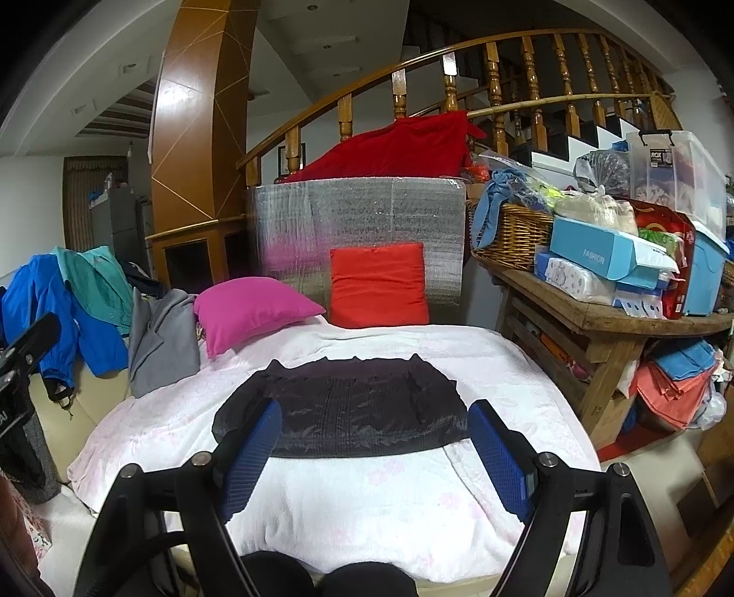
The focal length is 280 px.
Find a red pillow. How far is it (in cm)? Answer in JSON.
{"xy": [378, 284], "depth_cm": 116.3}
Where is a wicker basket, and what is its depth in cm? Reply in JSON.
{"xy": [514, 234], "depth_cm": 80.6}
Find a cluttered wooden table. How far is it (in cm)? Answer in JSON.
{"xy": [610, 317], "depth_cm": 48.8}
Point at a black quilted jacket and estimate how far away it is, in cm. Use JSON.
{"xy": [348, 408], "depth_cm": 55.2}
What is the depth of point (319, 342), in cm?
92.5
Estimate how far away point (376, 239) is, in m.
1.24
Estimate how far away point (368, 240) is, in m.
1.25
